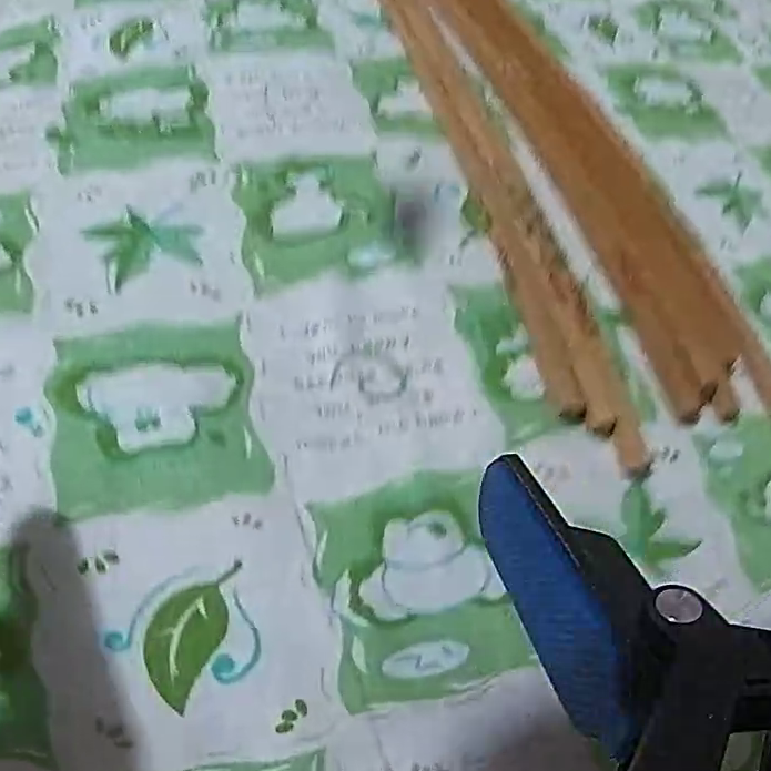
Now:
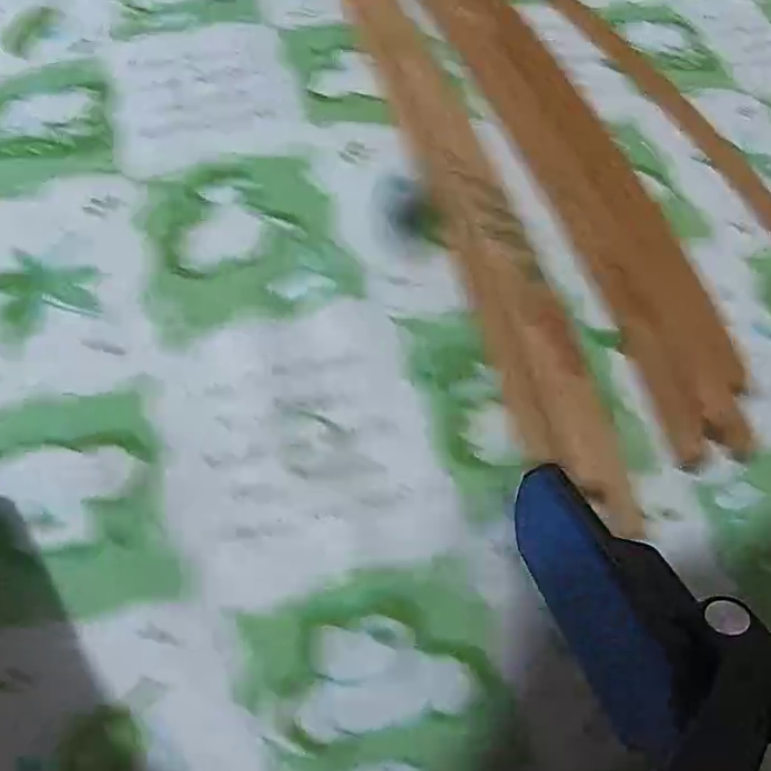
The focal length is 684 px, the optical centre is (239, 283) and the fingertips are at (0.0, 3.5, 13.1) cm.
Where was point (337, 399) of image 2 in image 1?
[400, 343]
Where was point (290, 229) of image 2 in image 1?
[359, 212]
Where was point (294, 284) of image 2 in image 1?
[364, 254]
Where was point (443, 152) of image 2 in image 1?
[486, 165]
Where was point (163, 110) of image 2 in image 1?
[253, 114]
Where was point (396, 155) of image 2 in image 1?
[447, 165]
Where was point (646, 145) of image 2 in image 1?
[652, 175]
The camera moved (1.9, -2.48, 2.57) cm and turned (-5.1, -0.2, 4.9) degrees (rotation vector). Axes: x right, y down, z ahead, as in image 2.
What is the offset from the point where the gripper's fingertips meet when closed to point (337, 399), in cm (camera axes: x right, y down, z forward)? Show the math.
Match in image 1: (400, 343)
Lens distortion: small
Corrected for the turn = (400, 343) rotated by (5.1, 0.2, -4.9) degrees = (404, 268)
Disparity in y = 268 − 399 = -131 px
Pixels from centre = 268 − 283 = -15 px
Depth = (focal length × move down − pixels from centre × move ahead) / disparity = (684 × (-2.48) − (-15) × 2.57) / (-131) = (-1696.32 − (-38.55)) / (-131) = -1657.77 / (-131) = 12.7 cm
Right of the camera = (x − centre x) × depth / focal length = (337 − 239) × 12.7 / 684 = 1.8 cm
Down from the camera = (y − centre y) × depth / focal length = (399 − 283) × 12.7 / 684 = 2.2 cm
Offset = (right, down, depth) − fingertips = (1.8, 2.2, 12.7) − (0.0, 3.5, 13.1) = (1.8, -1.3, -0.4) cm
Between the fingers? maybe
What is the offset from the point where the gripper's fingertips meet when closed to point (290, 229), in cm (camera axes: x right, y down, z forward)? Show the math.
Match in image 1: (359, 212)
Lens distortion: small
Corrected for the turn = (359, 212) rotated by (5.1, 0.2, -4.9) degrees = (354, 139)
Disparity in y = 139 − 229 = -90 px
Pixels from centre = 139 − 283 = -144 px
Depth = (focal length × move down − pixels from centre × move ahead) / disparity = (684 × (-2.48) − (-144) × 2.57) / (-90) = (-1696.32 − (-370.08)) / (-90) = -1326.24 / (-90) = 14.7 cm
Right of the camera = (x − centre x) × depth / focal length = (290 − 239) × 14.7 / 684 = 1.1 cm
Down from the camera = (y − centre y) × depth / focal length = (229 − 283) × 14.7 / 684 = -1.2 cm
Offset = (right, down, depth) − fingertips = (1.1, -1.2, 14.7) − (0.0, 3.5, 13.1) = (1.1, -4.7, 1.6) cm
Between the fingers? no
